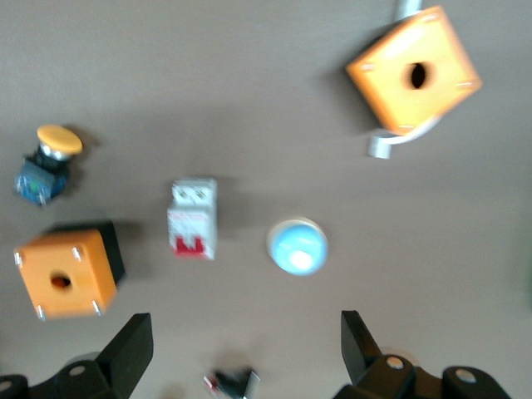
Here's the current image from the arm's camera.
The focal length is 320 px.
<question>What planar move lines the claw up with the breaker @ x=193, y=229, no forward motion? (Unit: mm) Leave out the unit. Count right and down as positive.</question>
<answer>[-59, -16]</answer>
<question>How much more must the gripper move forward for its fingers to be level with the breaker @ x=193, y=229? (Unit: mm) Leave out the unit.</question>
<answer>146</answer>
